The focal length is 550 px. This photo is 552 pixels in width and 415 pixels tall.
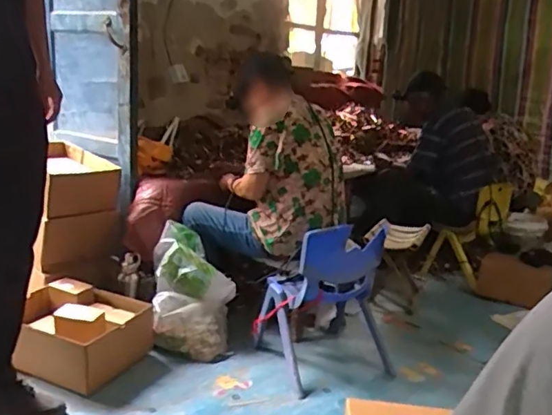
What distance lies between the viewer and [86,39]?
189.9cm

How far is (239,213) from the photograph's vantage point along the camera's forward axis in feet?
6.269

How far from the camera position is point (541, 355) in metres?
0.501

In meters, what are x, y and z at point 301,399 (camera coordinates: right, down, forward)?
(0.073, 0.554, 1.580)

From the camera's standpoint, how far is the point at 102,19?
6.052 ft

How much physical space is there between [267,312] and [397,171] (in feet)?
4.492

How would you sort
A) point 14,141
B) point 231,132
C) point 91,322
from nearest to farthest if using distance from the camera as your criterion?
point 14,141
point 91,322
point 231,132

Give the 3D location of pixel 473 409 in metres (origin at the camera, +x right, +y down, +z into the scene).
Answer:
(0.207, 0.211, 0.573)

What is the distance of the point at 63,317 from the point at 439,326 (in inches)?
56.17

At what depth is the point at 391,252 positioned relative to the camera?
2.278 meters

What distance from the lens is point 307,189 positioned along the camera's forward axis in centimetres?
182.5

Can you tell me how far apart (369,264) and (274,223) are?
1.182ft

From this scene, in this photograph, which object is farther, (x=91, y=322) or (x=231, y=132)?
(x=231, y=132)

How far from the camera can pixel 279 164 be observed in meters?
1.804

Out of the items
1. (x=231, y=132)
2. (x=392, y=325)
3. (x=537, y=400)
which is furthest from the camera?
(x=231, y=132)

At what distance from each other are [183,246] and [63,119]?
71.9 centimetres

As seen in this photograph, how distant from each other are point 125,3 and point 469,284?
6.444ft

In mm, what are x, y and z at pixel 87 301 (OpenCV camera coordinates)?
(-600, 299, 1737)

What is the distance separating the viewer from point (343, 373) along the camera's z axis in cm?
172.4

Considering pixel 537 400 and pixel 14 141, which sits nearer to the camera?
pixel 537 400

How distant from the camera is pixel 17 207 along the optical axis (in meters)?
1.282

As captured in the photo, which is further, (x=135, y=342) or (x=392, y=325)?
(x=392, y=325)

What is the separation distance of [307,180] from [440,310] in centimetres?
89.2
